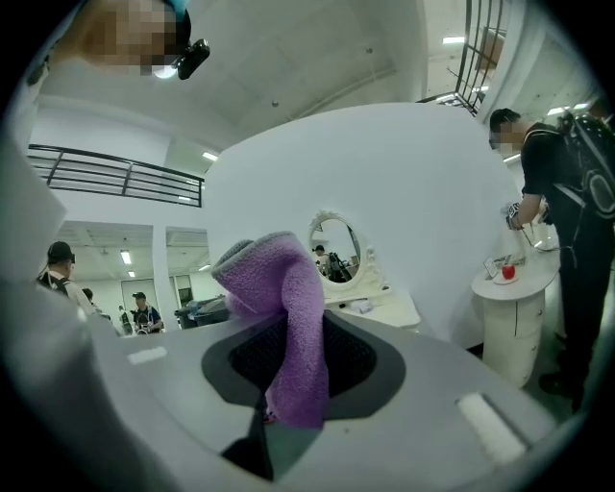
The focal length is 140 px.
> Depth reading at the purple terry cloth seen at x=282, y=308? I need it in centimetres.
Roughly 10.3 cm
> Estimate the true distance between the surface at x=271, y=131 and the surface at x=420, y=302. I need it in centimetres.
Roughly 255.5 cm
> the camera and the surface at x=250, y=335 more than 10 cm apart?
Nope
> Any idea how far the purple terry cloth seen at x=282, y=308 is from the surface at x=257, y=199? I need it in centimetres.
Roughly 185.9 cm
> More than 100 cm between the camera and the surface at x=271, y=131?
Yep
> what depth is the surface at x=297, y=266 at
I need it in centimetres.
Roughly 10.3 cm
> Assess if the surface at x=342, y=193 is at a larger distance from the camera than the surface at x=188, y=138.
Nope
